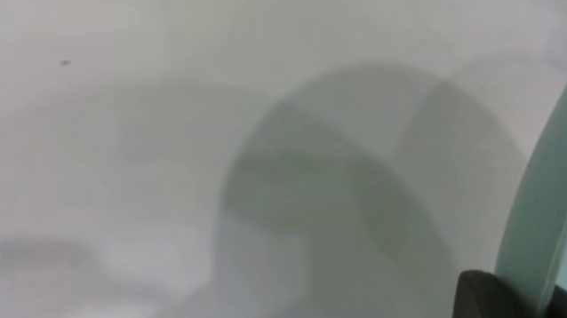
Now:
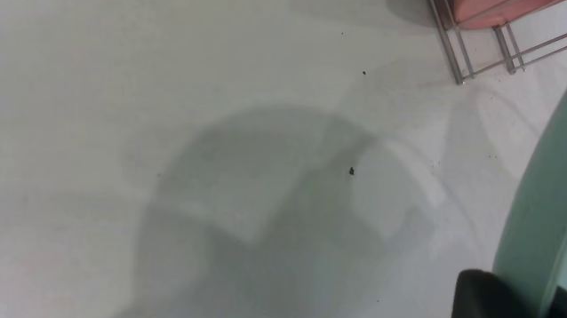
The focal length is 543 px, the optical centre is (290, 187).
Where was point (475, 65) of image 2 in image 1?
out of view
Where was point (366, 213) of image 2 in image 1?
out of view
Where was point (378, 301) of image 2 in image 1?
out of view
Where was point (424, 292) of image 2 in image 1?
out of view
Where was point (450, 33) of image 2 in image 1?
out of view
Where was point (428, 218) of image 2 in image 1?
out of view
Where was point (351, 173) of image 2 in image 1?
out of view
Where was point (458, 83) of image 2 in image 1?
out of view
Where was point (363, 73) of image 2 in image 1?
out of view
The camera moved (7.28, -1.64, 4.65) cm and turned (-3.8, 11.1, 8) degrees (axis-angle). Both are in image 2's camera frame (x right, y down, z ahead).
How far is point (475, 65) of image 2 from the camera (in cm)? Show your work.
Same point in image 1: out of view, so can't triangulate
Depth ≈ 40.7 cm
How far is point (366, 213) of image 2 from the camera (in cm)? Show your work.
Same point in image 1: out of view, so can't triangulate
Depth ≈ 29.5 cm
